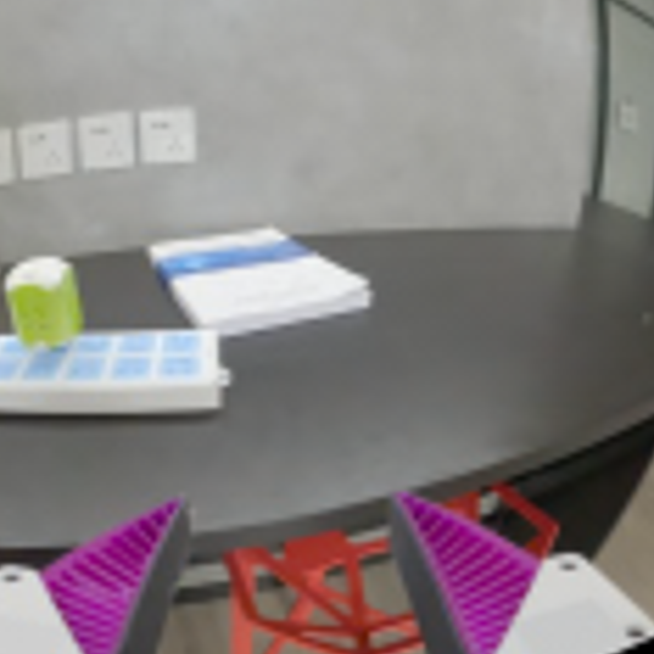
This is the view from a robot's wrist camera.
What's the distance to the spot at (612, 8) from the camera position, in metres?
2.842
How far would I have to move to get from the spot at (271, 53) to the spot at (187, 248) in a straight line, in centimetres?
36.3
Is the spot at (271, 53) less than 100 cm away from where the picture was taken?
Yes.
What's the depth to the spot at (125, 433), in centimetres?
38.7
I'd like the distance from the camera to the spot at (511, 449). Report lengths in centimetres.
39.3
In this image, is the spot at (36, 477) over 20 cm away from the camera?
Yes.
